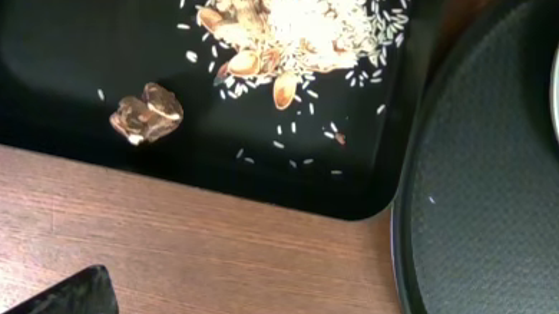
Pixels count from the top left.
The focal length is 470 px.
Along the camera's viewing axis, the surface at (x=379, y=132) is 27.9 centimetres out.
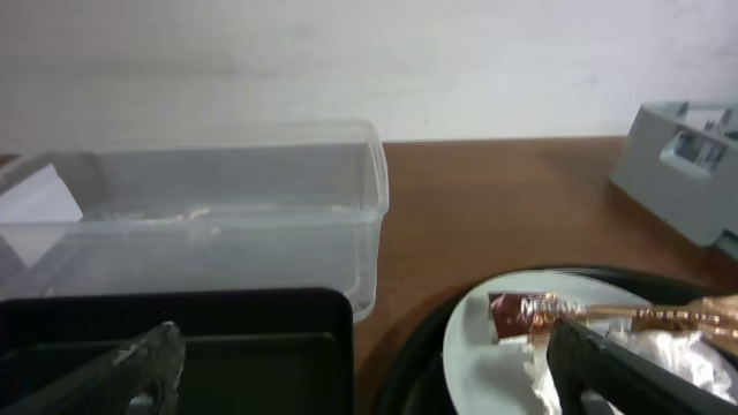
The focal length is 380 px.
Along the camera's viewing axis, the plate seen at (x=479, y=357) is 26.1 centimetres out.
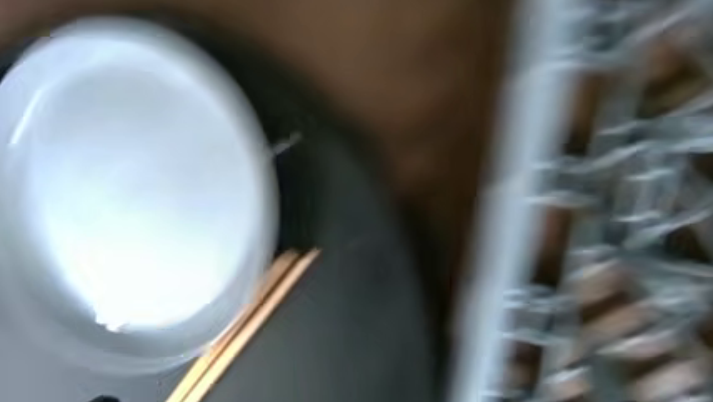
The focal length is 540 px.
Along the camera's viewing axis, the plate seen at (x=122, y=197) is 32.0 centimetres out.
